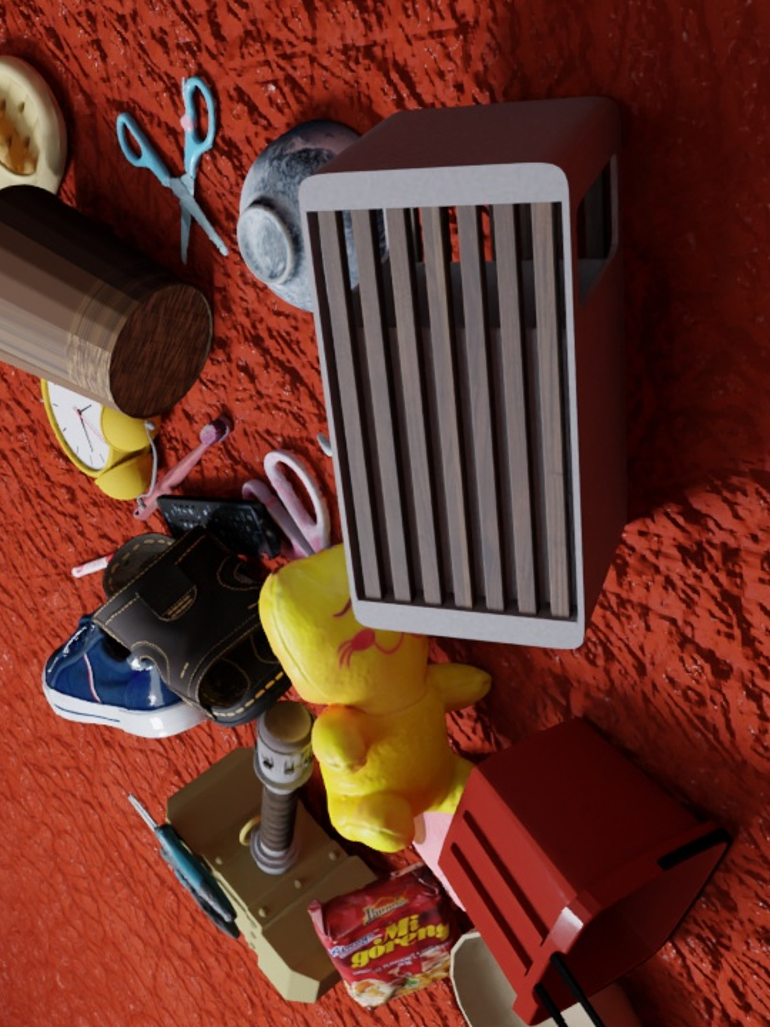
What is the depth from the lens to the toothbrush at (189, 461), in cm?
103.3
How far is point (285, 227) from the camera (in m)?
0.732
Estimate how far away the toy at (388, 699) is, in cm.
82.9
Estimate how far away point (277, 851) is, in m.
0.926
